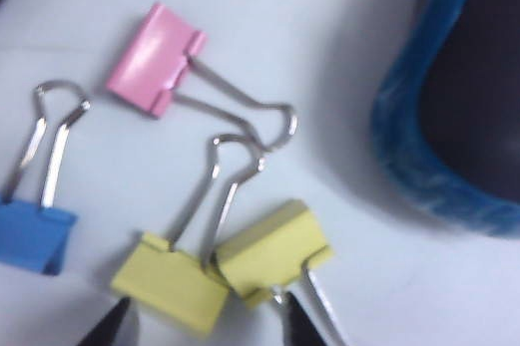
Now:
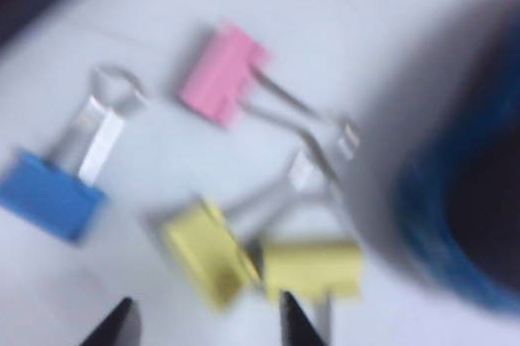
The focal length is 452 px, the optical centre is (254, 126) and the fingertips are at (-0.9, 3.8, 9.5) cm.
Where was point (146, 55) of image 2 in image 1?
[78, 59]
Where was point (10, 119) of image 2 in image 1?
out of view
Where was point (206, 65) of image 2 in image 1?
[136, 55]
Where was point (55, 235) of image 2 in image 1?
[29, 270]
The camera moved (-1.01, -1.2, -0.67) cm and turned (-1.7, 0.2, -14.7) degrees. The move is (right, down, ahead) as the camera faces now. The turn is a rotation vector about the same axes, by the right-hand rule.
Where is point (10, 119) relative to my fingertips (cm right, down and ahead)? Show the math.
In image 1: out of view, so can't triangulate
Estimated depth ≈ 12.7 cm
Right of the camera = (x − centre x) × depth ÷ focal length = (10 − 254) × 12.7 ÷ 452 = -6.9 cm
Down from the camera = (y − centre y) × depth ÷ focal length = (119 − 126) × 12.7 ÷ 452 = -0.2 cm
Offset = (right, down, depth) − fingertips = (-6.9, -0.2, 12.7) − (-0.9, 3.8, 9.5) = (-6.0, -4.0, 3.2) cm
If I closed now, would that point be between the fingertips? no
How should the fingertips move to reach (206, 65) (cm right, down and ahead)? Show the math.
In image 1: (136, 55)
Lens distortion: small
Without the rotation = (136, 55) rotated by (1.7, -0.2, 14.7) degrees = (157, 13)
Parallax in y = 13 − 65 = -52 px
Pixels from centre = 13 − 126 = -113 px
Depth = (focal length × move down − pixels from centre × move ahead) ÷ parallax = (452 × (-1.2) − (-113) × (-0.67)) ÷ (-52) = (-542.4 − 75.71) ÷ (-52) = -618.11 ÷ (-52) = 11.9 cm
Right of the camera = (x − centre x) × depth ÷ focal length = (206 − 254) × 11.9 ÷ 452 = -1.3 cm
Down from the camera = (y − centre y) × depth ÷ focal length = (65 − 126) × 11.9 ÷ 452 = -1.6 cm
Offset = (right, down, depth) − fingertips = (-1.3, -1.6, 11.9) − (-0.9, 3.8, 9.5) = (-0.4, -5.4, 2.4) cm
If I closed now, would that point be between the fingertips? no
